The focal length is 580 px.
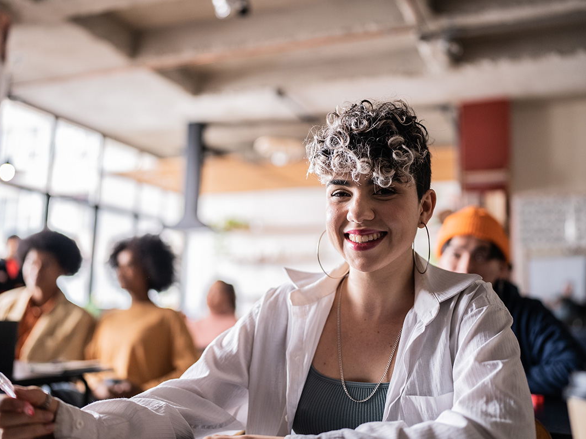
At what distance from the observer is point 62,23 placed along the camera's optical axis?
5.56 m

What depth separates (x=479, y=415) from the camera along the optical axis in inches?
46.3

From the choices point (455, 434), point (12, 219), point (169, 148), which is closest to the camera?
point (455, 434)

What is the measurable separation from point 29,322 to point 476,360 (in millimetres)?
3284

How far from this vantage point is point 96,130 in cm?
926

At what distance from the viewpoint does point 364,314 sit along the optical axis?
5.44 ft

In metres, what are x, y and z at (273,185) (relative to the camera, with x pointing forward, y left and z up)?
(12.97, 0.43, 0.77)

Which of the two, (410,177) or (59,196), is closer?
(410,177)

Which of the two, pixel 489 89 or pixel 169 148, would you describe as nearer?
pixel 489 89

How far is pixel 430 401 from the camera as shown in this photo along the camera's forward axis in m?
1.38

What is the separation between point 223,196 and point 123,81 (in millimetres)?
7119

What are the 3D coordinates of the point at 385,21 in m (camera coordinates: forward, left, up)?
(5.48, -0.88, 1.89)

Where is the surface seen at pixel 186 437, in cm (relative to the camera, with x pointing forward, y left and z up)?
(144, 27, -54)

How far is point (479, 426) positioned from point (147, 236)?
122 inches

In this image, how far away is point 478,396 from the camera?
47.2 inches

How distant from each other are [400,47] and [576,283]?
3.66 meters

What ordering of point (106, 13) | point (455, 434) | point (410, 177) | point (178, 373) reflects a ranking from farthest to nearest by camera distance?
1. point (106, 13)
2. point (178, 373)
3. point (410, 177)
4. point (455, 434)

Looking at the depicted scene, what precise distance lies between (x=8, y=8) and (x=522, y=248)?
6.30 m

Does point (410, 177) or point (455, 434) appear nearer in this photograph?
point (455, 434)

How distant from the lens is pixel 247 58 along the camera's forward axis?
7253 mm

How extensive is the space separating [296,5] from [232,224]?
210 inches

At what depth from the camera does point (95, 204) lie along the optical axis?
9350mm

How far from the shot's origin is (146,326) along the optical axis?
340 centimetres
